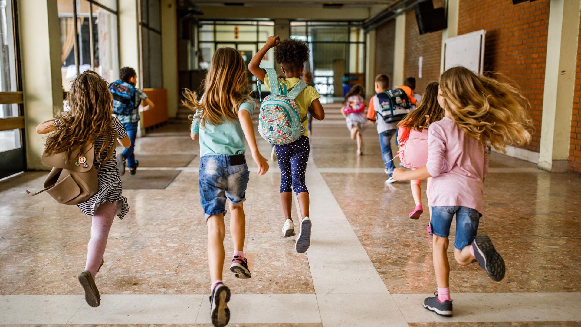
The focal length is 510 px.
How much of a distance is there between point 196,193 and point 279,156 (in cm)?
247

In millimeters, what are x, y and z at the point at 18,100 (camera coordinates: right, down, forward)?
(-3794, -879, 7066)

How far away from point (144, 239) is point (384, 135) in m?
3.56

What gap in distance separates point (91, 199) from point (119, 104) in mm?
4069

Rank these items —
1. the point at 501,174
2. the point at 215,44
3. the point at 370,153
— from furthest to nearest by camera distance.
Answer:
the point at 215,44, the point at 370,153, the point at 501,174

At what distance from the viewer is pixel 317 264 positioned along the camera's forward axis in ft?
11.7

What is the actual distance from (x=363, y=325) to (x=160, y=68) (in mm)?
15095

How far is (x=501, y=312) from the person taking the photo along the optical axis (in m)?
2.81

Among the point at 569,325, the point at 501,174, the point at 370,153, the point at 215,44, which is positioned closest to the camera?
the point at 569,325

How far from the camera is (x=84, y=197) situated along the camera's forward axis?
9.37 ft

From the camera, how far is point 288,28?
22734 millimetres

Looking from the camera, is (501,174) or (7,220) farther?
(501,174)

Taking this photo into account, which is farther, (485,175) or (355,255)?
(355,255)

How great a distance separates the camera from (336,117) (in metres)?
16.9

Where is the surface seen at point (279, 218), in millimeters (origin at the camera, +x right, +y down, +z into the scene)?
(-105, 526, 4832)

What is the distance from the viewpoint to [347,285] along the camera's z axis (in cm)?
318

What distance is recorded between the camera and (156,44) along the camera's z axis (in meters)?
15.8

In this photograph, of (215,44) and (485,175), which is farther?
(215,44)

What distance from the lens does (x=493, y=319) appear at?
8.92ft

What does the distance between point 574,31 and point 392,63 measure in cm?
1165

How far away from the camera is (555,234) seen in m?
4.34

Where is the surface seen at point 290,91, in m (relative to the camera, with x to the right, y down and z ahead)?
(0.00, -0.51, 3.57)

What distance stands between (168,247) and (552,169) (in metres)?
6.03
